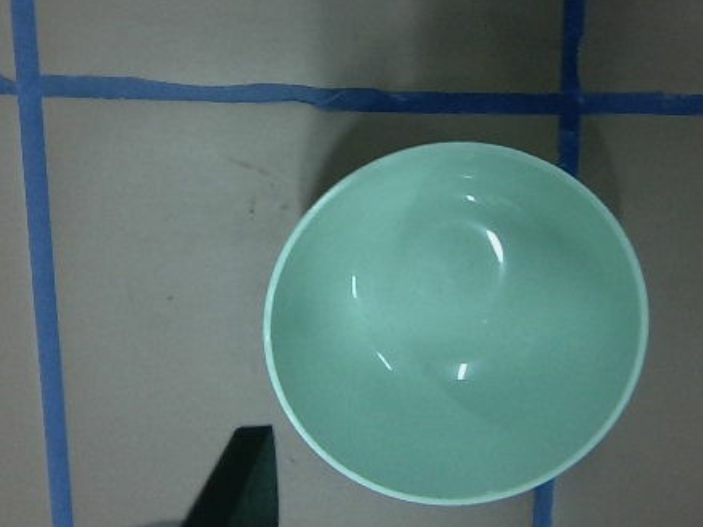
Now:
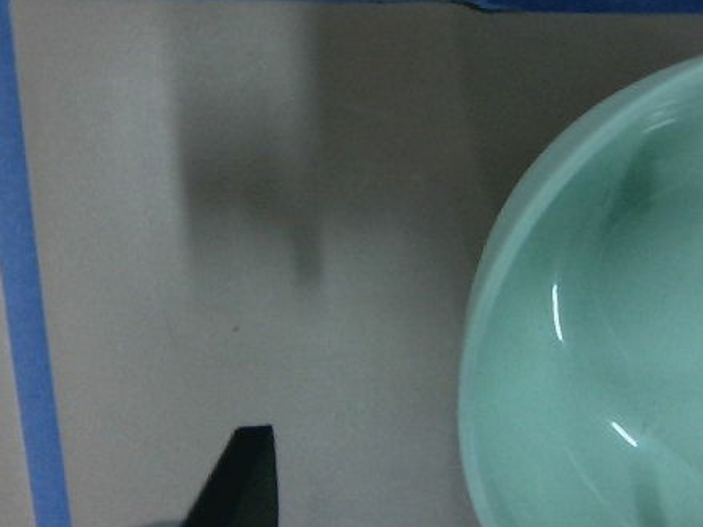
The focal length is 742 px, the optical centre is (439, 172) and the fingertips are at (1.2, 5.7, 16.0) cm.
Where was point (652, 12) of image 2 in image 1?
[422, 112]
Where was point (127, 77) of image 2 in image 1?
[108, 144]
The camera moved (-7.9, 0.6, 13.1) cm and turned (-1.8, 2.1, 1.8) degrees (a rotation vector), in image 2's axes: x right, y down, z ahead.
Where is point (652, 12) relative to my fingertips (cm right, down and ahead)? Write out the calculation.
In image 1: (422, 112)
Lens distortion: small
With the camera's turn undone = (422, 112) rotated by (1.8, -2.1, -1.8) degrees = (392, 89)
Parallax in x = 392 − 652 = -260 px
Pixels from centre = 392 − 439 = -47 px
Depth = (focal length × move right − pixels from centre × move ahead) ÷ parallax = (742 × (-7.9) − (-47) × 13.1) ÷ (-260) = (-5861.8 − (-615.7)) ÷ (-260) = -5246.1 ÷ (-260) = 20.2 cm
Right of the camera = (x − centre x) × depth ÷ focal length = (652 − 439) × 20.2 ÷ 742 = 5.8 cm
Down from the camera = (y − centre y) × depth ÷ focal length = (12 − 172) × 20.2 ÷ 742 = -4.4 cm
Offset = (right, down, depth) − fingertips = (5.8, -4.4, 20.2) − (1.2, 5.7, 16.0) = (4.6, -10.1, 4.2) cm
Between the fingers? no
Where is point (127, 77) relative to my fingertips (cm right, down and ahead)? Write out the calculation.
In image 1: (108, 144)
Lens distortion: small
With the camera's turn undone = (108, 144) rotated by (1.8, -2.1, -1.8) degrees = (73, 131)
Parallax in x = 73 − 127 = -54 px
Pixels from centre = 73 − 439 = -366 px
Depth = (focal length × move right − pixels from centre × move ahead) ÷ parallax = (742 × (-7.9) − (-366) × 13.1) ÷ (-54) = (-5861.8 − (-4794.6)) ÷ (-54) = -1067.2 ÷ (-54) = 19.8 cm
Right of the camera = (x − centre x) × depth ÷ focal length = (127 − 439) × 19.8 ÷ 742 = -8.3 cm
Down from the camera = (y − centre y) × depth ÷ focal length = (77 − 172) × 19.8 ÷ 742 = -2.5 cm
Offset = (right, down, depth) − fingertips = (-8.3, -2.5, 19.8) − (1.2, 5.7, 16.0) = (-9.5, -8.2, 3.8) cm
Between the fingers? no
